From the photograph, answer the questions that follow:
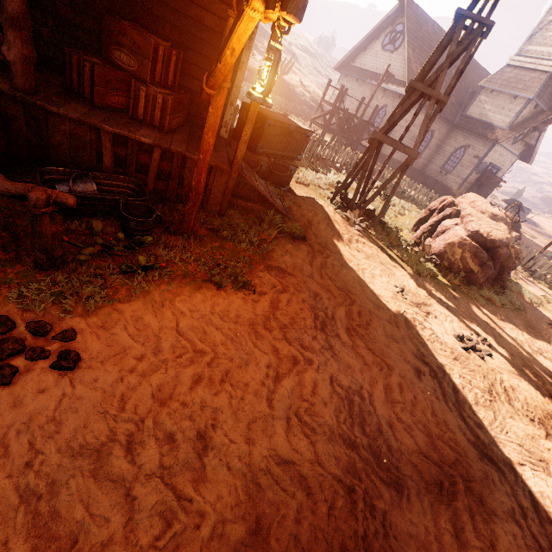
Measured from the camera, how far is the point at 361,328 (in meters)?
4.58

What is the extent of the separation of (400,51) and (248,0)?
85.2ft

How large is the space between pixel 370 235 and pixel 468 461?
612 cm

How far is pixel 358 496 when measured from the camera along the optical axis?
254 cm

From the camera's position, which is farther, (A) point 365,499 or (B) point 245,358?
(B) point 245,358

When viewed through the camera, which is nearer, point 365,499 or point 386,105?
point 365,499

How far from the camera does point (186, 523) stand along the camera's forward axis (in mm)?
1955

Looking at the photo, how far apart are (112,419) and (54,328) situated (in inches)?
43.0

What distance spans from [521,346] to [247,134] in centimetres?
775

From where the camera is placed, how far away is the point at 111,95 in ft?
15.3

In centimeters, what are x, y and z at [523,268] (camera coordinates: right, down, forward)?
(1194, -35, 1329)

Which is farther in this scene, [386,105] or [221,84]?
[386,105]

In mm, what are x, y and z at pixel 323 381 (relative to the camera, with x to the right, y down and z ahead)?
(578, 1299, 3395)

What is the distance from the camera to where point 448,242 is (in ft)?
26.8

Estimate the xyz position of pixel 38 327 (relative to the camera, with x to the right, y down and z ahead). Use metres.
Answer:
(-2.17, 0.47, 2.52)

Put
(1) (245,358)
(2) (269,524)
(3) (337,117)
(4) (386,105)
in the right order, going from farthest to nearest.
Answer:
(4) (386,105) > (3) (337,117) > (1) (245,358) > (2) (269,524)

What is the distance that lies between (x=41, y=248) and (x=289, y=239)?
4.08 metres

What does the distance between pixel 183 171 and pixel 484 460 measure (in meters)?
6.12

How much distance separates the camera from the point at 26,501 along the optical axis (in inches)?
68.4

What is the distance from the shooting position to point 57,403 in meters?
2.18

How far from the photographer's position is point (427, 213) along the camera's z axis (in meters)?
10.1

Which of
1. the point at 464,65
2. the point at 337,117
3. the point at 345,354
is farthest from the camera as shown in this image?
the point at 337,117

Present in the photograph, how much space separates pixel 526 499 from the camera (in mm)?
3227
